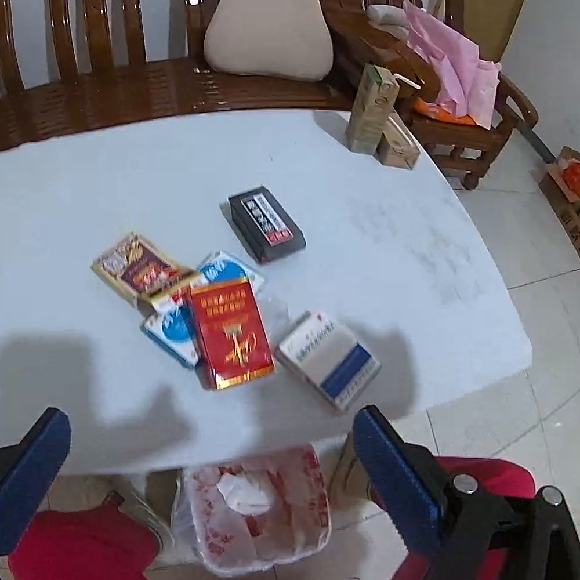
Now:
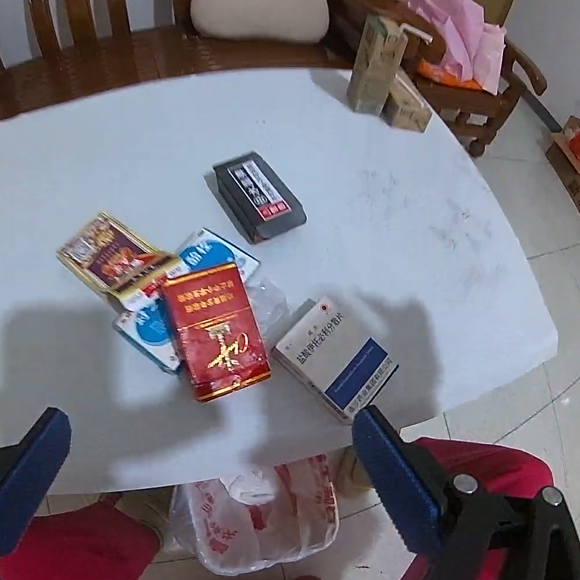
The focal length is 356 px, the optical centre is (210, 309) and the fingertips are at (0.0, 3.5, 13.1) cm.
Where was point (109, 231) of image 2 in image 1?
[138, 247]
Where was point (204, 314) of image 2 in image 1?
[221, 317]
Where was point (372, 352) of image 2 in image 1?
[359, 355]
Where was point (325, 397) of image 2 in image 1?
[319, 390]
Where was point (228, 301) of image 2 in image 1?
[241, 308]
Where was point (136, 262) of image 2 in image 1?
[162, 274]
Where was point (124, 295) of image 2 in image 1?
[155, 300]
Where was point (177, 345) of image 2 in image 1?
[197, 343]
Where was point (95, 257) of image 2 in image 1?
[127, 269]
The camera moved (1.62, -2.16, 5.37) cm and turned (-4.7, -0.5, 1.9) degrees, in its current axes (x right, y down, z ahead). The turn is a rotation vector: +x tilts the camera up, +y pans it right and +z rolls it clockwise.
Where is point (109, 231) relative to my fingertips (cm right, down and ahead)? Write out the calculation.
Same point in image 1: (138, 247)
Lens distortion: too large to triangulate
Depth: about 30.1 cm
Right of the camera: about -9.0 cm
Down from the camera: about -6.9 cm
Offset = (right, down, depth) - fingertips = (-9.0, -6.9, 30.1) - (0.0, 3.5, 13.1) = (-9.0, -10.4, 17.0) cm
If I closed now, would that point be between the fingertips? no
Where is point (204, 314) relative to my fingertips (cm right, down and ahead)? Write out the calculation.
Same point in image 1: (221, 317)
Lens distortion: small
Corrected for the turn = (221, 317) rotated by (4.7, 0.5, -1.9) degrees = (224, 287)
Shift in y = 287 - 314 = -27 px
Pixels from centre = 287 - 309 = -22 px
Depth = (focal length * move down - pixels from centre * move ahead) / shift = (356 * (-2.16) - (-22) * 5.37) / (-27) = (-768.96 - (-118.14)) / (-27) = -650.82 / (-27) = 24.1 cm
Right of the camera = (x - centre x) * depth / focal length = (204 - 210) * 24.1 / 356 = -0.4 cm
Down from the camera = (y - centre y) * depth / focal length = (314 - 309) * 24.1 / 356 = 0.3 cm
Offset = (right, down, depth) - fingertips = (-0.4, 0.3, 24.1) - (0.0, 3.5, 13.1) = (-0.4, -3.2, 11.0) cm
If I closed now, would that point be between the fingertips? no
